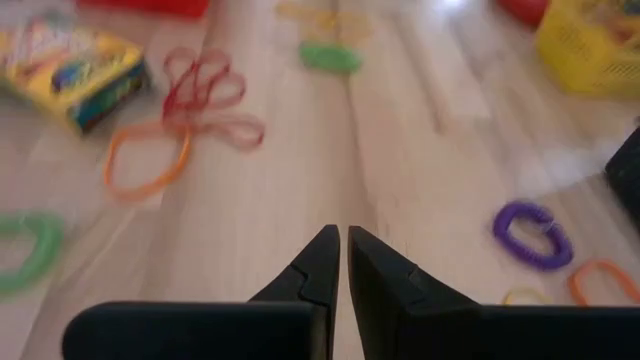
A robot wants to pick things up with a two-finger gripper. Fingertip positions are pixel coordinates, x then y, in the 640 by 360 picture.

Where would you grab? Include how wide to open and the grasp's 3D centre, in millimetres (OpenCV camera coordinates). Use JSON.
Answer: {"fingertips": [[494, 195], [575, 283]], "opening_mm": 76, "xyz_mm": [153, 39, 230]}

